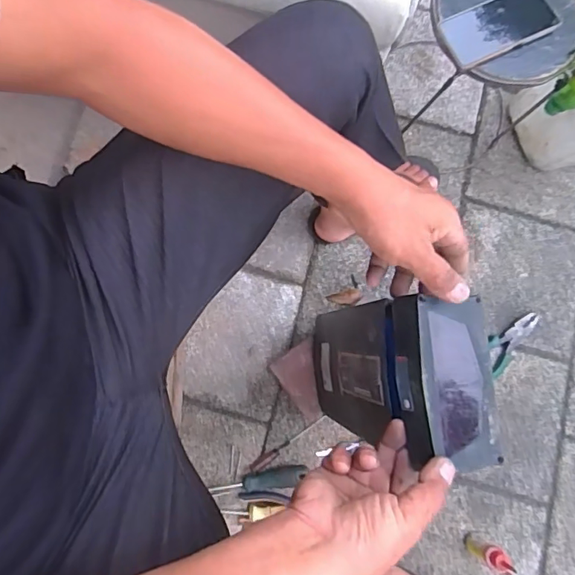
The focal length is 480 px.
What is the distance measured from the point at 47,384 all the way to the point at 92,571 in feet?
0.66

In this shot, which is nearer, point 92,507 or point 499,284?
point 92,507

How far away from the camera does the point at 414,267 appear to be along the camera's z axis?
41.7 centimetres

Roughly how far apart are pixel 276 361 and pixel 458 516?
1.279ft

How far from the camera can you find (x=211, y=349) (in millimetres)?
841

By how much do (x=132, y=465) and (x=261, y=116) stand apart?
329 mm

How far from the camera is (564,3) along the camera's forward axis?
2.269 feet

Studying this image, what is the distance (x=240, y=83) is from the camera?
1.151 feet

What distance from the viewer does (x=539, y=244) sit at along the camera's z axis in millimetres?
944

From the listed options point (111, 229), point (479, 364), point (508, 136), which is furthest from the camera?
point (508, 136)

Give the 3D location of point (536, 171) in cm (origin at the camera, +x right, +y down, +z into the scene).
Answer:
(47.2, -22.6, 96.4)

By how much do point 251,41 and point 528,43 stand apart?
0.46m

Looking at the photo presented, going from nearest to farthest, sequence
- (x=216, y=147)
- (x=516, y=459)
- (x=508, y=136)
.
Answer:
(x=216, y=147) → (x=516, y=459) → (x=508, y=136)

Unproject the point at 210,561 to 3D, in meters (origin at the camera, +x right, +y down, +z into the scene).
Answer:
(-0.059, 0.202, 0.367)

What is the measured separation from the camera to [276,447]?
0.84 m

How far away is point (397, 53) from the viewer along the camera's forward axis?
0.95m

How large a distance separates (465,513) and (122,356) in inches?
26.98

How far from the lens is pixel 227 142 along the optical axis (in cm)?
36.8

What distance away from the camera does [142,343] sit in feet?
1.44

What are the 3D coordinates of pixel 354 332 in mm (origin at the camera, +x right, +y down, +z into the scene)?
(82, 55, 621)

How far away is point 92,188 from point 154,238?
73 millimetres

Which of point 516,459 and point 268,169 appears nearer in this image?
point 268,169

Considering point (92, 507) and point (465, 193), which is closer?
point (92, 507)
